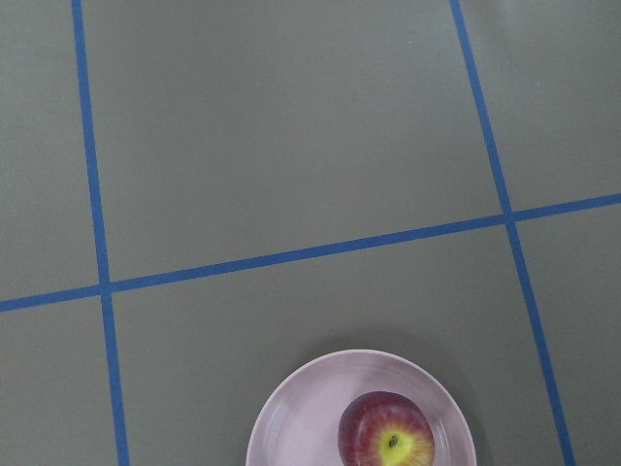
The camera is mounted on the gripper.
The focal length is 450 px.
pixel x=321, y=223 distance from viewpoint: 44.8 cm
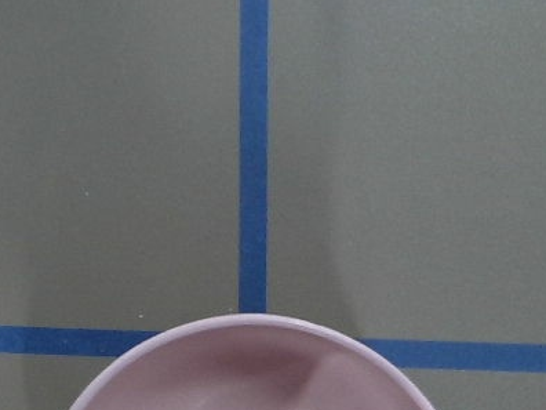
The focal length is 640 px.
pixel x=521, y=170 distance from viewpoint: 23.1 cm
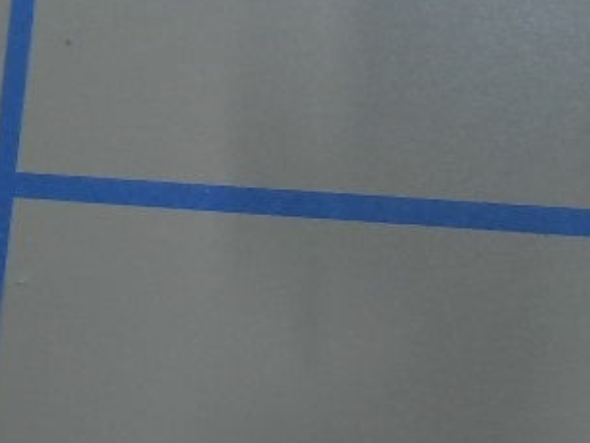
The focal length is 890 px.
pixel x=538, y=275 distance from viewpoint: 31.9 cm
